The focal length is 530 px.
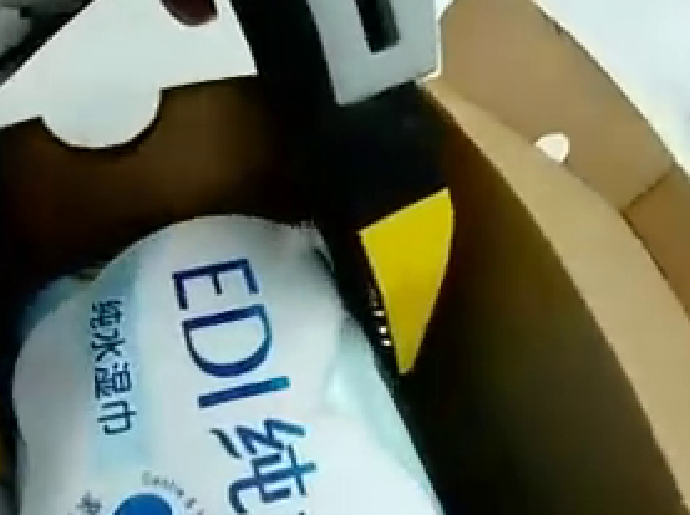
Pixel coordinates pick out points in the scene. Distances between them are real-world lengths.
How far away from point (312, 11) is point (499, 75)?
92 mm

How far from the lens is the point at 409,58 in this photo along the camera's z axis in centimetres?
8.8

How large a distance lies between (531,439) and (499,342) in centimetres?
2.1

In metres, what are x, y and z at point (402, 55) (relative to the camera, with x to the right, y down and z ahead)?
(0.011, -0.035, 0.087)

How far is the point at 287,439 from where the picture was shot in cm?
8.2

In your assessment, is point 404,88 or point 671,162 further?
point 671,162

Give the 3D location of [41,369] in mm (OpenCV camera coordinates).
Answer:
(-58, 20, 88)

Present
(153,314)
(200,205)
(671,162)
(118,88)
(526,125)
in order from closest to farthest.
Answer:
(153,314), (200,205), (526,125), (671,162), (118,88)

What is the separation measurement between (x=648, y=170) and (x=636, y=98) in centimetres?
21.4

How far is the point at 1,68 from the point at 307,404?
2.253 meters

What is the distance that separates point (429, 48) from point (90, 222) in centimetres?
9.2

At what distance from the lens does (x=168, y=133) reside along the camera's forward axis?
117mm

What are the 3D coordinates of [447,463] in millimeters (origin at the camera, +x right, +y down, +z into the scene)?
(27, 51, 125)

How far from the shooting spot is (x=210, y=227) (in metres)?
0.113

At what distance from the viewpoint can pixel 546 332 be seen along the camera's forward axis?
0.095 meters

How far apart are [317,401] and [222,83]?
0.075 metres

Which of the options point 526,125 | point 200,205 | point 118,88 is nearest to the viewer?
point 200,205

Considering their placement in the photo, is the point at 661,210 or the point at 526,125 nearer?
the point at 526,125

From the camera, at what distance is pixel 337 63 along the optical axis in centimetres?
8.3

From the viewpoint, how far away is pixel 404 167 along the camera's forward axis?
0.317ft

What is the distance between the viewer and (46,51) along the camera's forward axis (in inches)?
12.05

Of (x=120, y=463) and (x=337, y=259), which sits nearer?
(x=120, y=463)

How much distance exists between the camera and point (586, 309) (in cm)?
8.7
